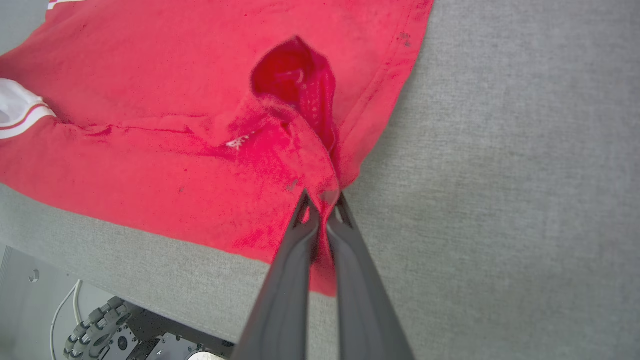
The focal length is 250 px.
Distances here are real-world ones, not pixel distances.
Point (333, 123) and point (277, 172) are 51 millimetres apart.
Subtracting the depth of point (333, 123) from that of point (165, 235) gives 32 millimetres.
Point (165, 235) lies at a distance from point (431, 181) of about 202 millimetres.
Point (431, 181) appears at a camera distance of 151 millimetres.
